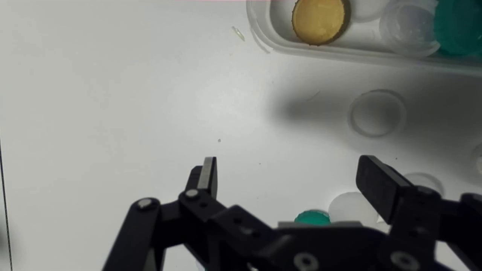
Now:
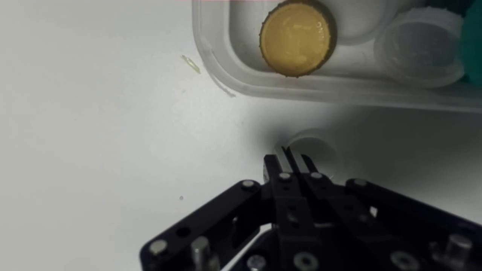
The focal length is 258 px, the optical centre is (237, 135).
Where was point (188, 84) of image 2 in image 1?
[235, 49]
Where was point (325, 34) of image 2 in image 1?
[341, 12]
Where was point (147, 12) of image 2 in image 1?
out of view
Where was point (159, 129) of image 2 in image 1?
[209, 83]
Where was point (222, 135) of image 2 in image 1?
[256, 91]
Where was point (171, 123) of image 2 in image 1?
[218, 79]
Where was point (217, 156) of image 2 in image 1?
[251, 108]
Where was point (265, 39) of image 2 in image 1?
[296, 15]
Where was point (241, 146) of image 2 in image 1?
[270, 101]
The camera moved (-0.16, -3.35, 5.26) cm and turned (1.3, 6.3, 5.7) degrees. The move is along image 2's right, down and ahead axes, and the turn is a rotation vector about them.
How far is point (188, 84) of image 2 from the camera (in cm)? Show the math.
Match in image 1: (235, 49)
Lens distortion: small
With the camera's turn undone = (235, 49) rotated by (-1.3, -6.3, -5.7) degrees = (198, 57)
Parallax in y = 57 - 84 = -27 px
Pixels from centre = 57 - 135 = -78 px
Depth = (focal length · move down - pixels from centre · move ahead) / parallax = (258 · (-3.35) - (-78) · 5.26) / (-27) = (-864.3 - (-410.28)) / (-27) = -454.02 / (-27) = 16.8 cm
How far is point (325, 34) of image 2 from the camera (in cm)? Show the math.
Match in image 1: (341, 12)
Lens distortion: small
With the camera's turn undone = (341, 12) rotated by (-1.3, -6.3, -5.7) degrees = (297, 15)
Parallax in x = 297 - 325 = -28 px
Pixels from centre = 297 - 237 = 60 px
Depth = (focal length · move right - pixels from centre · move ahead) / parallax = (258 · (-0.16) - 60 · 5.26) / (-28) = (-41.28 - 315.6) / (-28) = -356.88 / (-28) = 12.7 cm
